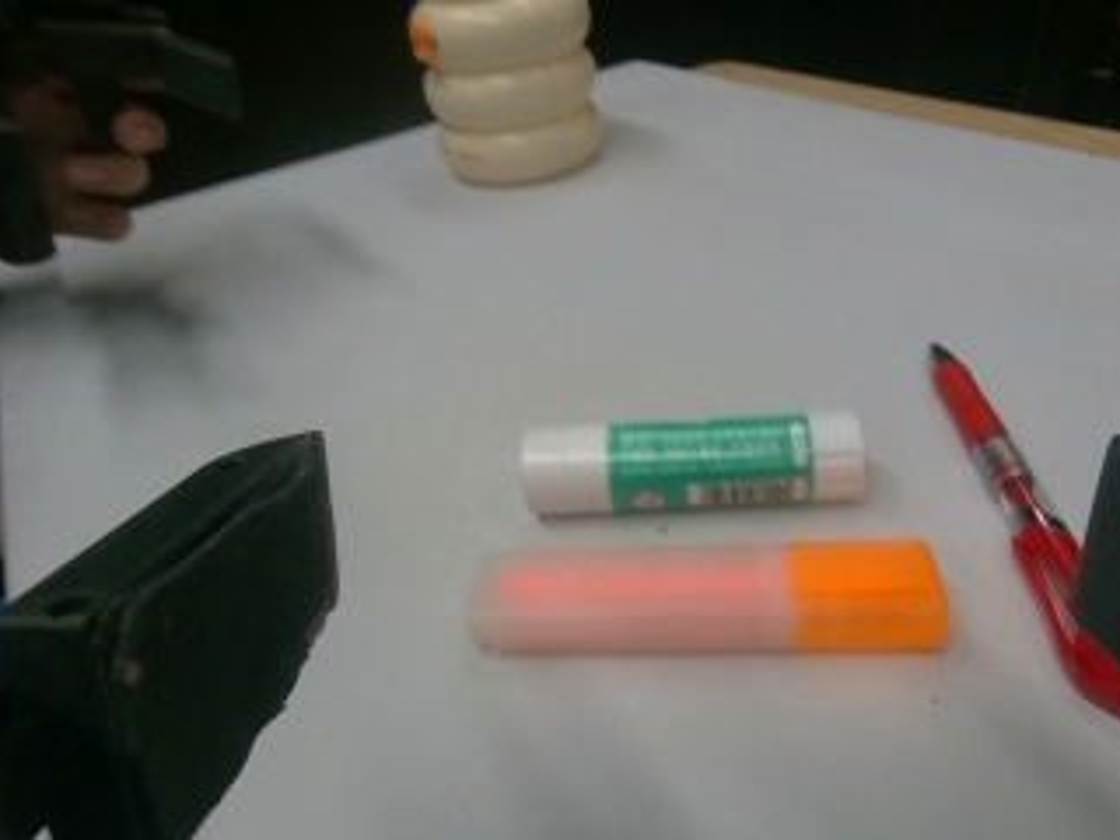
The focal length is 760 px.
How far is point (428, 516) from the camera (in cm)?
23.6
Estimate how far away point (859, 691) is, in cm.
17.5
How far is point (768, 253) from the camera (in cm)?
35.0
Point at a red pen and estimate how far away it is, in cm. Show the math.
Position in the image: (1044, 544)
Opposite edges: (1022, 565), (1072, 539)
Size in pixels = sqrt((1072 - 1022)^2 + (565 - 539)^2) = 56 px
Actual size: about 1.3 cm
Distance = focal length * actual size / size in pixels = 760 * 1.3 / 56 = 17.6 cm
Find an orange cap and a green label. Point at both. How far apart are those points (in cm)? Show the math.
Orange cap: pixel (873, 596), depth: about 17.5 cm
Green label: pixel (691, 463), depth: about 21.1 cm
Offset across the image: about 4.8 cm
Depth offset = 21.1 - 17.5 = 3.6 cm
Total distance = sqrt(offset across the image^2 + depth offset^2) = sqrt(4.8^2 + 3.6^2) = 6.0 cm
